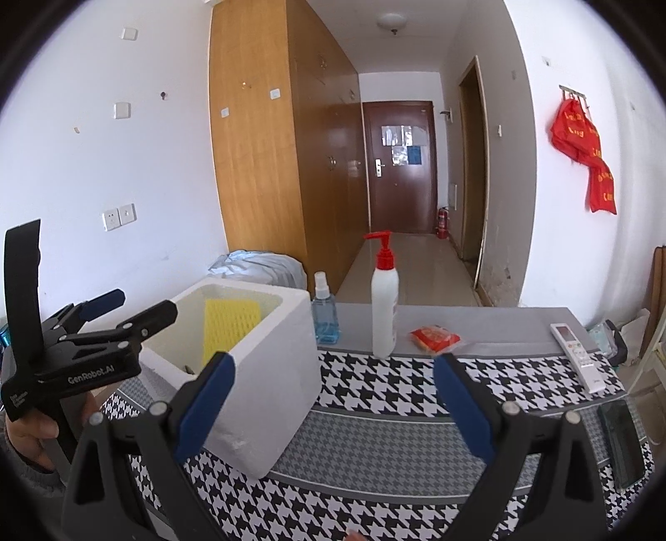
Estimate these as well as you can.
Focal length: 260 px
| the spot at pixel <323, 174> distance to camera | 1725 mm |
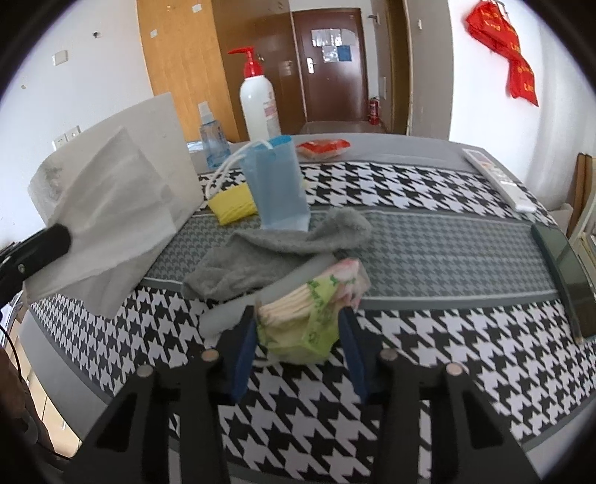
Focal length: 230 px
| the spot at pixel <356, 123> distance to camera | 3127 mm |
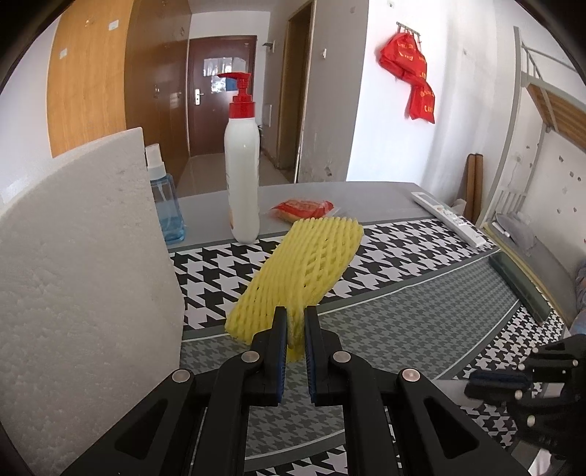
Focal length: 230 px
| the spot at pixel <193, 170> distance to camera | 2630 mm |
